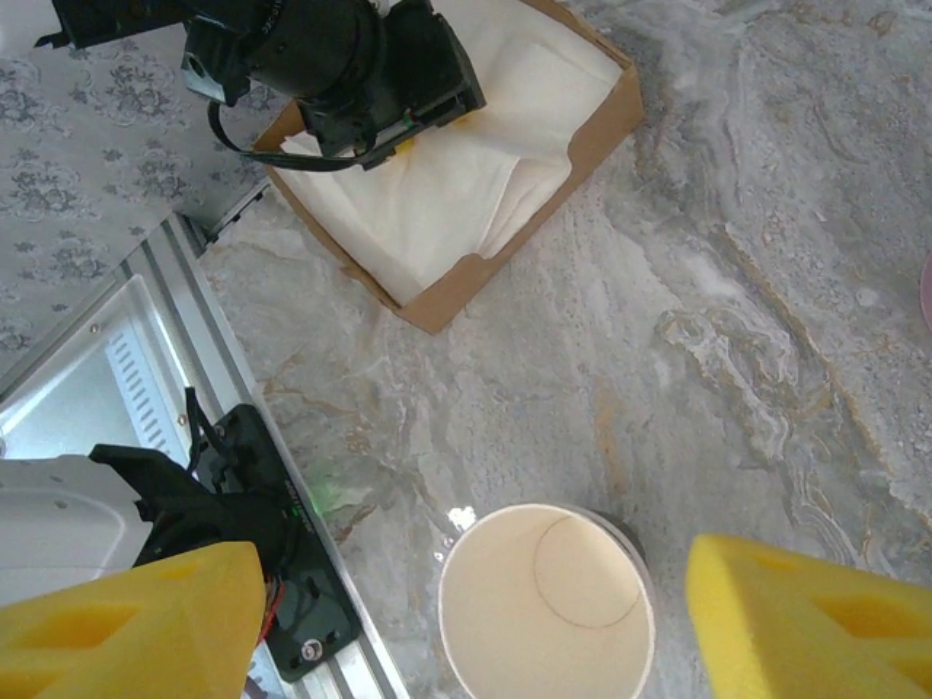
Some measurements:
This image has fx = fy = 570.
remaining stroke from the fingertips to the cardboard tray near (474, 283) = 11.6 inches
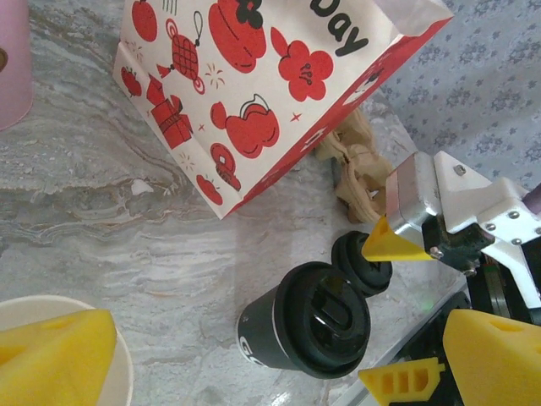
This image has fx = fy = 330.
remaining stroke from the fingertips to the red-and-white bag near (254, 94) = 7.8 inches
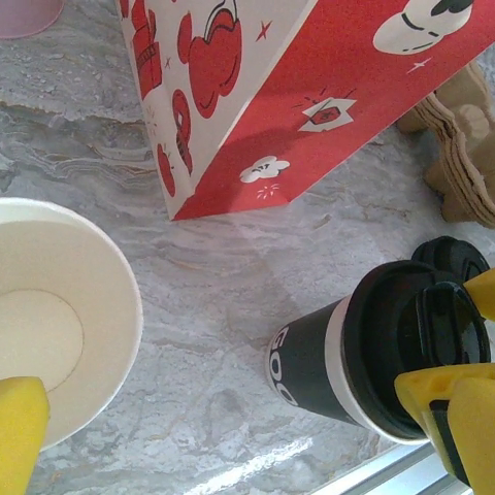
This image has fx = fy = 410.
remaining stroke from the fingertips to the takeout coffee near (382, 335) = 3.3 inches
